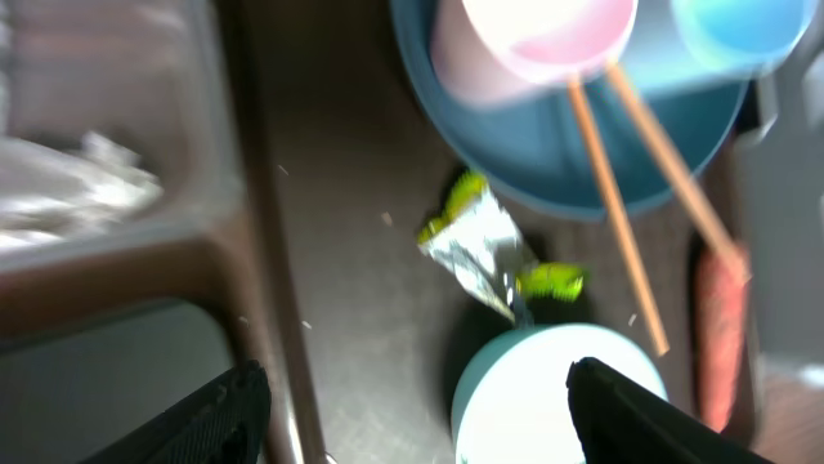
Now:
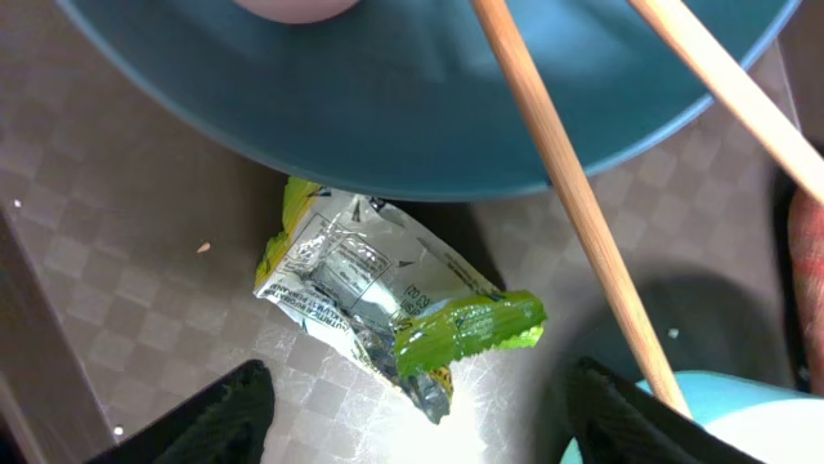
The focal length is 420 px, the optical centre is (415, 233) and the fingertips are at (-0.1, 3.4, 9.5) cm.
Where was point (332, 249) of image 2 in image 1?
[470, 228]
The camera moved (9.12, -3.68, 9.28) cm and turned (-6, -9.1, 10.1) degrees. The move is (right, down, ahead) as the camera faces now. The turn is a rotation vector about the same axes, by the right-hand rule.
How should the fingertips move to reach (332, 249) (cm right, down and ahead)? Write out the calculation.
In image 1: (470, 228)
Lens distortion: small
Without the rotation = (470, 228) rotated by (6, 9.1, -10.1) degrees = (535, 167)
Parallax in x = 535 − 332 = 203 px
Pixels from centre = 535 − 415 = 120 px
Depth = (focal length × move right − pixels from centre × move ahead) / parallax = (420 × 9.12 − 120 × 9.28) / 203 = (3830.4 − 1113.6) / 203 = 2716.8 / 203 = 13.4 cm
Right of the camera = (x − centre x) × depth / focal length = (332 − 415) × 13.4 / 420 = -2.6 cm
Down from the camera = (y − centre y) × depth / focal length = (249 − 233) × 13.4 / 420 = 0.5 cm
From the fingertips = (right, down, depth) − fingertips = (-2.6, 0.5, 13.4) − (-0.1, 3.4, 9.5) = (-2.5, -2.9, 3.9) cm
Between the fingers? no
